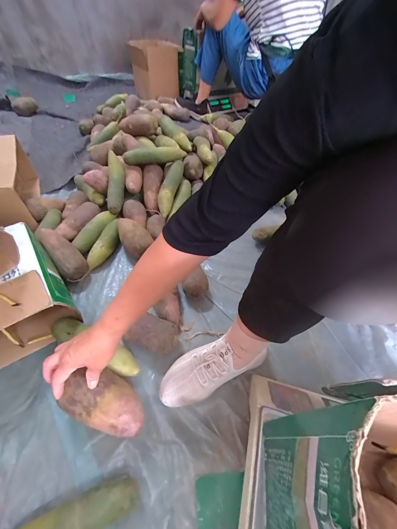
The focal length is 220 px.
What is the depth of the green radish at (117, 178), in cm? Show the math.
Opposite edges: (114, 153), (113, 214)
True size ≈ 20.1 cm
Apparent size = √((114 − 113)² + (214 − 153)²) = 61 px
Distance = focal length × true size / apparent size = 220 × 20.1 / 61 = 72.5 cm
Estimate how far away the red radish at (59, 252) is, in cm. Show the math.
Opposite edges: (43, 228), (76, 281)
True size ≈ 16.7 cm
Apparent size = √((76 − 43)² + (281 − 228)²) = 62 px
Distance = focal length × true size / apparent size = 220 × 16.7 / 62 = 59.3 cm
